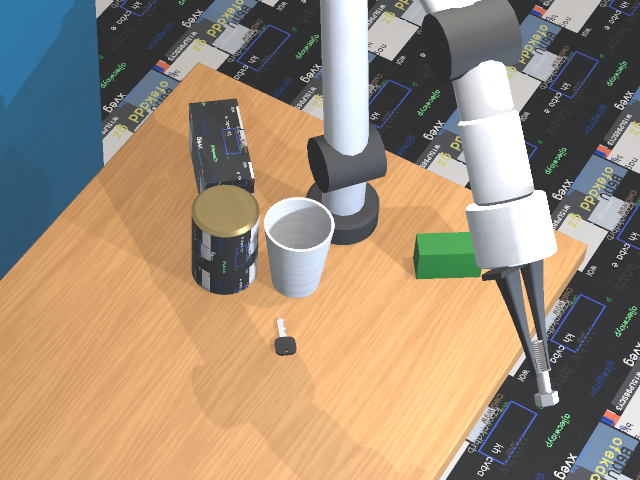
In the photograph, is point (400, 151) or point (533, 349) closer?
point (533, 349)

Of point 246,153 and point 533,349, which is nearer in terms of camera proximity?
point 533,349

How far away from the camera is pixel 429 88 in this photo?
3.240 m

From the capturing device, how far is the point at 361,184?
2186mm

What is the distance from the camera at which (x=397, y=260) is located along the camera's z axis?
2.225 m

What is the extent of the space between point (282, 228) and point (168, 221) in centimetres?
15.1

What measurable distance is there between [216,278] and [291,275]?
3.28 inches

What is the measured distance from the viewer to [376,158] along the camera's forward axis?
215.5 centimetres

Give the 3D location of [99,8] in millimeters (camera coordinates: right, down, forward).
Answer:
(-374, -392, 3318)

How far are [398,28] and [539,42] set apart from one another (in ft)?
0.788

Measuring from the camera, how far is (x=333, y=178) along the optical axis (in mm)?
2145

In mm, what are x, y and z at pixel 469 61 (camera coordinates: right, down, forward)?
(132, -158, 1735)

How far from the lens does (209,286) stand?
216.9 cm

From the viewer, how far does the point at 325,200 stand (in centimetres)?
221.4

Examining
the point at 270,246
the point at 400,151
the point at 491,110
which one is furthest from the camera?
the point at 400,151

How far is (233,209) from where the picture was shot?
211.6cm

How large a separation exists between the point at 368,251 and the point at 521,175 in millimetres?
495
